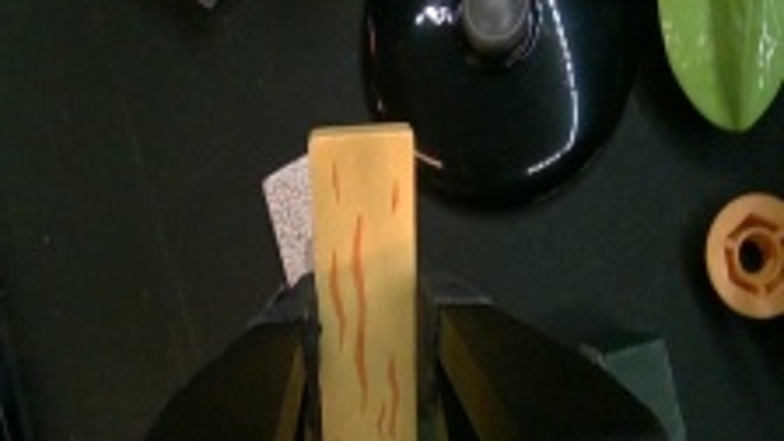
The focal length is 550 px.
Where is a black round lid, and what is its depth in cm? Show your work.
Location: (498, 8)
Opposite edges: (365, 35), (631, 35)
Span in the image = 631 - 365 = 266 px
Real span ~ 11.3 cm
Distance = focal length * real span / span in the image = 550 * 11.3 / 266 = 23.4 cm
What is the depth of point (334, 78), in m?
0.26
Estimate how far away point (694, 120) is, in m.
0.22
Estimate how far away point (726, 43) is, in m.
0.20
